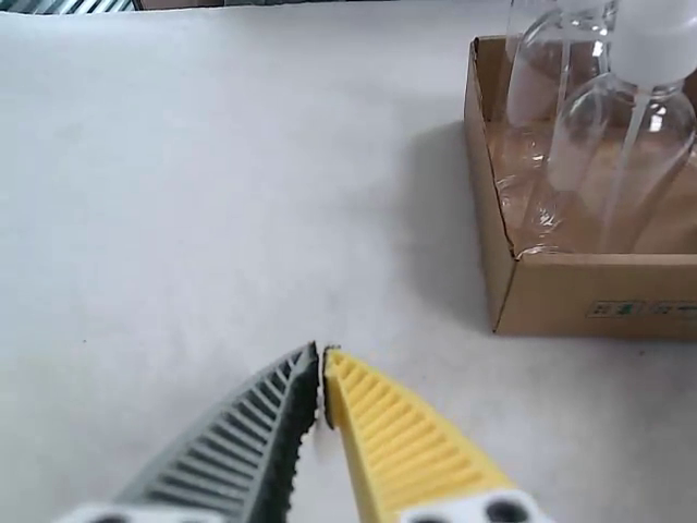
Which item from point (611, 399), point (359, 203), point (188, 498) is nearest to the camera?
point (188, 498)

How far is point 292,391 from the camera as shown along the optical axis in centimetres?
11.0

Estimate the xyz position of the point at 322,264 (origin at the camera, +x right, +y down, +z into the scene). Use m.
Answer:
(-0.013, 0.000, 0.238)

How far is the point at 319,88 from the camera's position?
326 mm

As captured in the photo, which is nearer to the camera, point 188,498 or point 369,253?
point 188,498

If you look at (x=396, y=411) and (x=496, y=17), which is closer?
(x=396, y=411)

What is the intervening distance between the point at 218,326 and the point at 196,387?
0.096ft

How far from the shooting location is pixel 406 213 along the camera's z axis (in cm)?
25.1

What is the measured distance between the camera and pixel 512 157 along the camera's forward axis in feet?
0.835

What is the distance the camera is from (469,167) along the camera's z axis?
0.866ft

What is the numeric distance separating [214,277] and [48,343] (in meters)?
0.080

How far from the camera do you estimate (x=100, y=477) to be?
0.189 metres

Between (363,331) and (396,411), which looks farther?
(363,331)

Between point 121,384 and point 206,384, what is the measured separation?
3.8cm

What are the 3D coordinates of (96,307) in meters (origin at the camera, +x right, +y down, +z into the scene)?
(-0.122, 0.021, 0.238)

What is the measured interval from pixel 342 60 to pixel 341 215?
14.5 centimetres

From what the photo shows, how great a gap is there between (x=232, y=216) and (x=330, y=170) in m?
0.060

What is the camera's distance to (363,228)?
249 mm

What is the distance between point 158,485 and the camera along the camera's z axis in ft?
0.264

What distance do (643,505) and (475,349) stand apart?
0.075 m

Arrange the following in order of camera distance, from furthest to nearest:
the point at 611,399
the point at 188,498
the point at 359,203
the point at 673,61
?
the point at 359,203, the point at 611,399, the point at 673,61, the point at 188,498

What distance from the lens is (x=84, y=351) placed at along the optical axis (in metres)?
0.224

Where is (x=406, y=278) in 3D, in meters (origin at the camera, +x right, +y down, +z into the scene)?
(0.026, 0.006, 0.227)
